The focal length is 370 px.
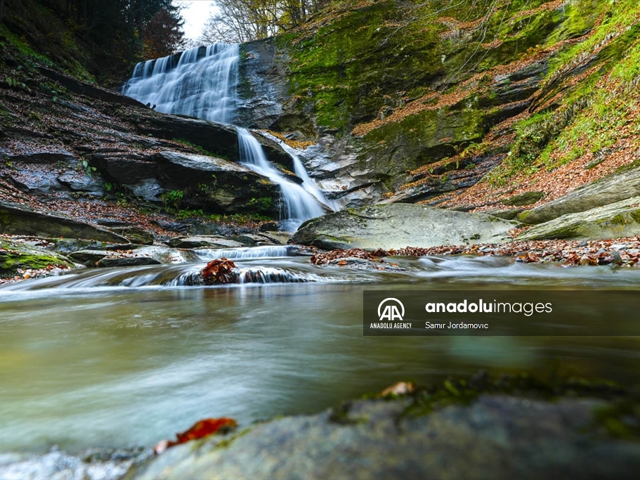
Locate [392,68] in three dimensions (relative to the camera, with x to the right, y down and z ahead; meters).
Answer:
(3.68, -8.75, 18.96)

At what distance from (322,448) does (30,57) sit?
20.7 meters

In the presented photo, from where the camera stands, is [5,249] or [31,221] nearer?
[5,249]

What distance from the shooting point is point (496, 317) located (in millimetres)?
2620

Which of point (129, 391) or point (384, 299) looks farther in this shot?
point (384, 299)

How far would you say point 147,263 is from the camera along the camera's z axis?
8.00m

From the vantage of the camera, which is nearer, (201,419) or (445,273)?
(201,419)

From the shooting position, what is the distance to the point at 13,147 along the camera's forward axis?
11690 mm

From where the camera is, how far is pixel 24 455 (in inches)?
38.5

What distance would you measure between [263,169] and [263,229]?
3.57 m

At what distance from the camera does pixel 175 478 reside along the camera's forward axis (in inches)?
29.4

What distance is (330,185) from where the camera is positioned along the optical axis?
17.3 m

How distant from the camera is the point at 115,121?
15.1 m

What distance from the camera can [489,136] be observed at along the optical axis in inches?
584

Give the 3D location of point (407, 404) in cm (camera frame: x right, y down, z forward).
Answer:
(19, 36, 82)

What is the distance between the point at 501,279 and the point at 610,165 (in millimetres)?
6160

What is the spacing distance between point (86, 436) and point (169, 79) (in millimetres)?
25435

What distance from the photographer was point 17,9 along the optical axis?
56.9ft

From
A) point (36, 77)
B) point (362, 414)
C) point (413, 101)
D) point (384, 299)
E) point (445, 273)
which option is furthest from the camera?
point (413, 101)

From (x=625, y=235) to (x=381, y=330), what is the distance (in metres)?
6.13

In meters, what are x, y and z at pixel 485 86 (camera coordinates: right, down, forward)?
(7.03, -6.54, 15.91)

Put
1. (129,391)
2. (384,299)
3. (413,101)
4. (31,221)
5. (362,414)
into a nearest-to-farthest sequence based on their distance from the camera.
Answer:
(362,414) → (129,391) → (384,299) → (31,221) → (413,101)

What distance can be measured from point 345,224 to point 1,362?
897 cm
